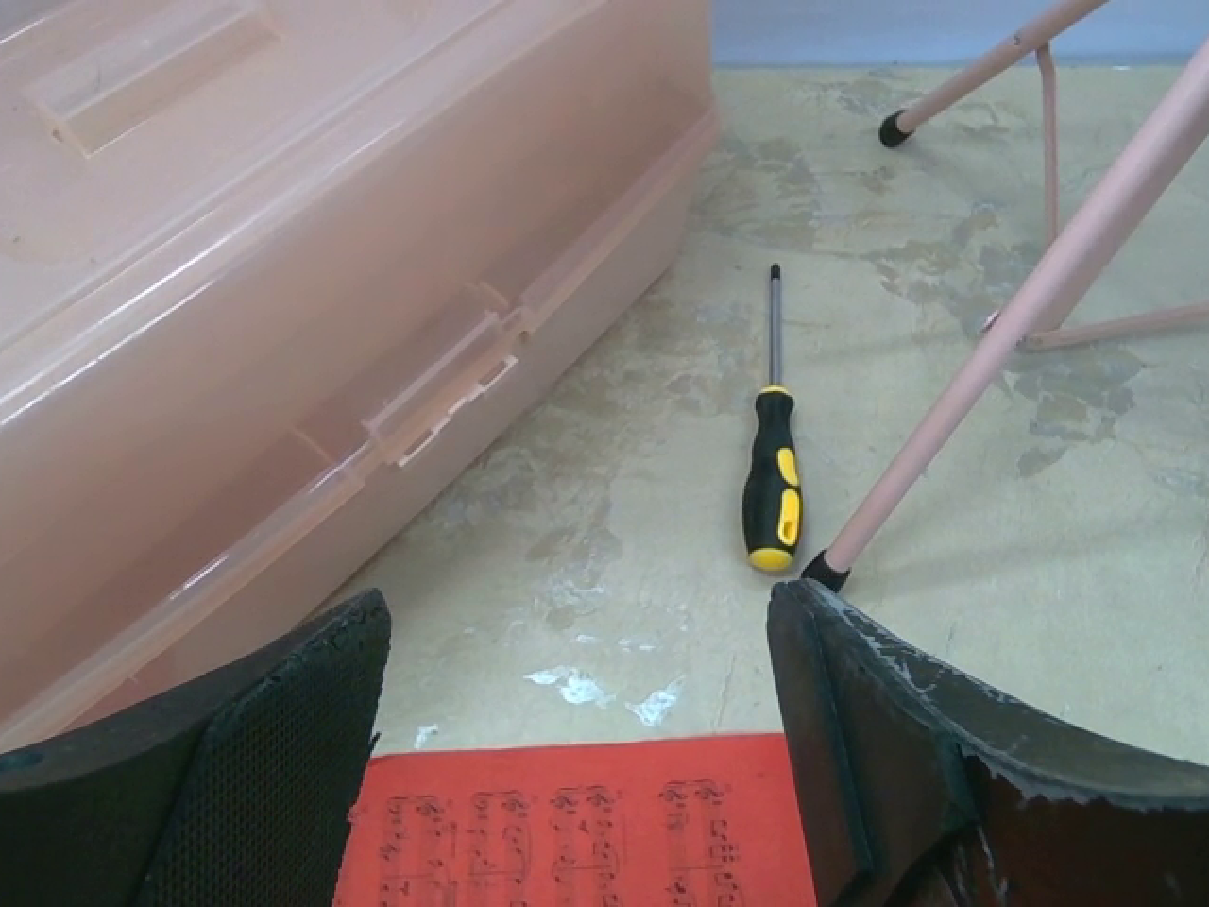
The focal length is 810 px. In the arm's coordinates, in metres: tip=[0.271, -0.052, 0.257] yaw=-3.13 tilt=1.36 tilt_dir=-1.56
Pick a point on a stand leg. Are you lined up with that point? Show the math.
Stand leg: pixel (1202, 80)
Where the gripper would land if lowered straight down: (609, 795)
Gap right in the picture ≈ 0.188 m
Gap up in the picture ≈ 0.179 m
Picture right, in the arm's axes = (cos(yaw), sin(yaw)) = (cos(-3.13), sin(-3.13)) = (-1.000, -0.012)
Picture up, in the arm's axes = (-sin(yaw), cos(yaw)) = (0.012, -1.000)
Move = gap right × picture right + gap up × picture up = 0.188 × (-1.000, -0.012) + 0.179 × (0.012, -1.000) = (-0.186, -0.181) m
Target = tip + move = (0.271, -0.052) + (-0.186, -0.181) = (0.085, -0.233) m
Distance to move = √((-0.186)² + (-0.181)²) = 0.260 m
Lined up (within 0.02 m)? 0.260 ≥ 0.02, so no
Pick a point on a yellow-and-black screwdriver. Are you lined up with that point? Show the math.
Yellow-and-black screwdriver: pixel (773, 467)
Where the gripper would land if lowered straight down: (609, 795)
Gap right in the picture ≈ 0.080 m
Gap up in the picture ≈ 0.150 m
Picture right, in the arm's axes = (cos(yaw), sin(yaw)) = (cos(-3.13), sin(-3.13)) = (-1.000, -0.012)
Picture up, in the arm's axes = (-sin(yaw), cos(yaw)) = (0.012, -1.000)
Move = gap right × picture right + gap up × picture up = 0.080 × (-1.000, -0.012) + 0.150 × (0.012, -1.000) = (-0.078, -0.151) m
Target = tip + move = (0.271, -0.052) + (-0.078, -0.151) = (0.193, -0.203) m
Distance to move = √((-0.078)² + (-0.151)²) = 0.170 m
Lined up (within 0.02 m)? 0.170 ≥ 0.02, so no
